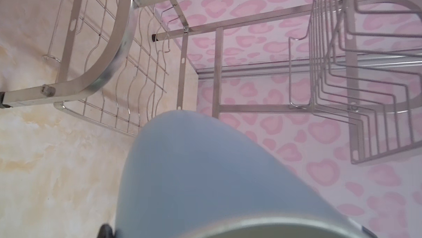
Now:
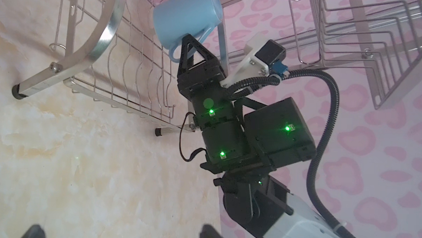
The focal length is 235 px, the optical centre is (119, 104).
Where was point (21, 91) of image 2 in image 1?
[5, 101]
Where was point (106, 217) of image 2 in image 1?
[79, 231]
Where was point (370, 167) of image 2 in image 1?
[331, 198]
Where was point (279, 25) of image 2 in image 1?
[271, 50]
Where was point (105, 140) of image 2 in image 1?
[88, 152]
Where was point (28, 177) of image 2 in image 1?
[3, 192]
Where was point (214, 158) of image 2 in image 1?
moved
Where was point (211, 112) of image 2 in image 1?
moved
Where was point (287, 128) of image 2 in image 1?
moved
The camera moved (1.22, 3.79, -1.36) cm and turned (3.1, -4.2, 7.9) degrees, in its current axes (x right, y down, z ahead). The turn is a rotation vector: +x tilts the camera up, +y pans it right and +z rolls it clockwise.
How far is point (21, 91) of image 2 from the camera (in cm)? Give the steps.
Same point in image 1: (5, 101)
Lens distortion: small
With the camera's turn undone = (5, 101) rotated by (-3.1, 4.2, -7.9) degrees = (27, 128)
Shift in y = 128 - 91 = 37 px
Pixels from centre = 128 - 104 = 24 px
Depth = (focal length * move down - pixels from centre * move ahead) / shift = (235 * 3.79 - 24 * (-1.36)) / 37 = (890.65 - (-32.64)) / 37 = 923.29 / 37 = 25.0 cm
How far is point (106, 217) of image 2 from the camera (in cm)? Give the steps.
Same point in image 1: (79, 231)
Lens distortion: small, but non-square pixels can throw off triangulation
Depth ≈ 34.5 cm
